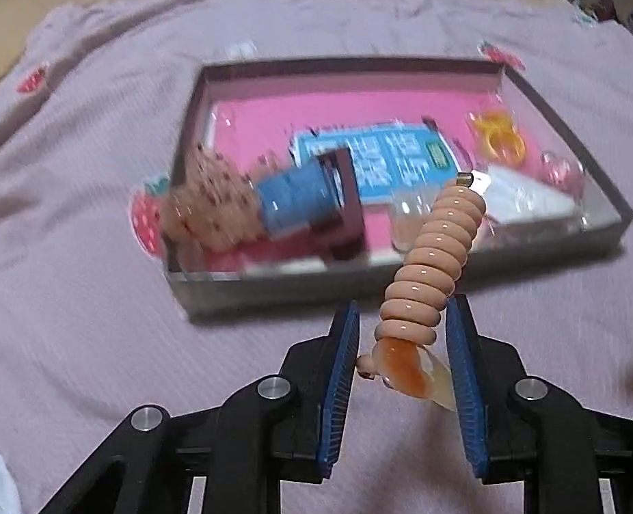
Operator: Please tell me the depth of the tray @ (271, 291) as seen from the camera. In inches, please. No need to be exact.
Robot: 9 inches.
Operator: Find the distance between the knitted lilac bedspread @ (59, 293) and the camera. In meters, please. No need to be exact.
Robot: 0.24 meters.
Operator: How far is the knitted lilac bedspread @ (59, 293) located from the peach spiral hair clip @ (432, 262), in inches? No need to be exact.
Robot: 9 inches.
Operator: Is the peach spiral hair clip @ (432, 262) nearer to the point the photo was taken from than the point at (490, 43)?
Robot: Yes.
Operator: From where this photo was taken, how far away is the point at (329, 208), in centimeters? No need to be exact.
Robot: 24 centimeters.
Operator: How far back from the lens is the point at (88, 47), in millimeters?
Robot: 413 millimeters.
